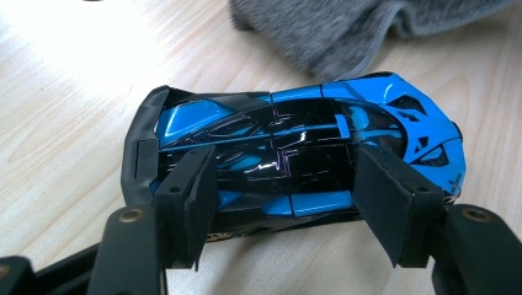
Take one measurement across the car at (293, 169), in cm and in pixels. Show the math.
Physical size: about 6.6 cm
Edges: (288, 89), (297, 228)
Apparent size = sqrt((297 - 288)^2 + (228 - 89)^2) = 139 px
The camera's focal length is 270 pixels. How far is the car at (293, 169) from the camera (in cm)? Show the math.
Depth = focal length * physical size / apparent size = 270 * 6.6 / 139 = 12.8 cm
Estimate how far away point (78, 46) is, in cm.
18.8
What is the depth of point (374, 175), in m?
0.082
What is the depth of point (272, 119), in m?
0.122
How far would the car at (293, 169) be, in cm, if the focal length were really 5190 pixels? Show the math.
Depth = focal length * physical size / apparent size = 5190 * 6.6 / 139 = 246.4 cm
